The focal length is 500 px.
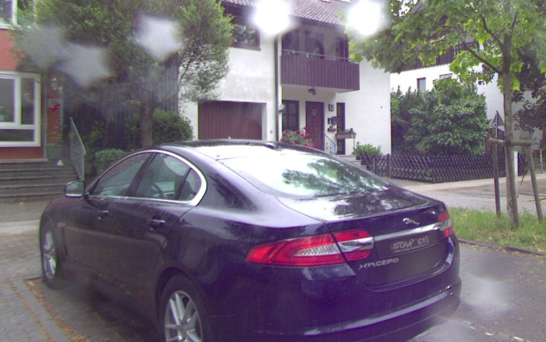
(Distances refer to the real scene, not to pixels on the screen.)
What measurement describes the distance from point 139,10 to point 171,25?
3.15ft

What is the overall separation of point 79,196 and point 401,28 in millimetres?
4311

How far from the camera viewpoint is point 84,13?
10568 millimetres

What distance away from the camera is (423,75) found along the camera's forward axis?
3255 cm

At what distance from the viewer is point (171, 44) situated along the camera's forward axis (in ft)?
38.7

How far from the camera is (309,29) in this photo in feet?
64.1

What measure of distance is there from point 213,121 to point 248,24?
3401 millimetres

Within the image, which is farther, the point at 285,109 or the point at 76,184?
the point at 285,109

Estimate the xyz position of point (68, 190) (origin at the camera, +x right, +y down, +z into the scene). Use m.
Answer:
(-1.74, 0.15, 4.61)

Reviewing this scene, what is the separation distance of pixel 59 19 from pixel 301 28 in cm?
1048

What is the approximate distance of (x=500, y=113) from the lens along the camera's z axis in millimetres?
27765

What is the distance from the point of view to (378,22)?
22.6ft

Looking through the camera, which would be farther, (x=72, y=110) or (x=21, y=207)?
(x=72, y=110)

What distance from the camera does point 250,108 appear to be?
17107mm

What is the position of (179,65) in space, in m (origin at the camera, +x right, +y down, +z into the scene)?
(-2.47, -2.76, 13.79)

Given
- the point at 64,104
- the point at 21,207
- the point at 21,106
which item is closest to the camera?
the point at 21,207

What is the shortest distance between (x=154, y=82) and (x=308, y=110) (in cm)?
821

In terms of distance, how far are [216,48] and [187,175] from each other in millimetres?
10491

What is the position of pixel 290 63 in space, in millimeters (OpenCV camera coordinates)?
(647, -3608, 17396)

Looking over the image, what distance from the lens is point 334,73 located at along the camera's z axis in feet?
60.7

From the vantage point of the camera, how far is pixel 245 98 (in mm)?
16595

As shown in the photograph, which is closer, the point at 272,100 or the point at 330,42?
the point at 272,100

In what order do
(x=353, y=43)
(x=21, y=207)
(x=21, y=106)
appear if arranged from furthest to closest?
(x=21, y=106) > (x=21, y=207) > (x=353, y=43)
